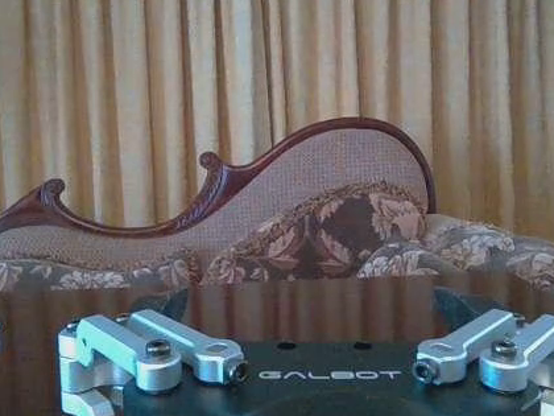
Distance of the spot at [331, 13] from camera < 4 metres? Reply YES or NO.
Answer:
YES
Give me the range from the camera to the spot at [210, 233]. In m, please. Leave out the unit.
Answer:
1.83
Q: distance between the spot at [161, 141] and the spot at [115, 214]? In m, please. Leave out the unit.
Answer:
0.40
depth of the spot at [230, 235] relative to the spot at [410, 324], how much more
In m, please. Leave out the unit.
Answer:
1.28
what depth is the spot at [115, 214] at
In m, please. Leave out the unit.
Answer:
2.40
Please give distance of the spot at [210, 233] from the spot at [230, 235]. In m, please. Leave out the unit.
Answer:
0.08
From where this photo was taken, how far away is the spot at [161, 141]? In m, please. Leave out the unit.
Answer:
2.36
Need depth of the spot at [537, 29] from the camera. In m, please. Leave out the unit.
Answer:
2.39
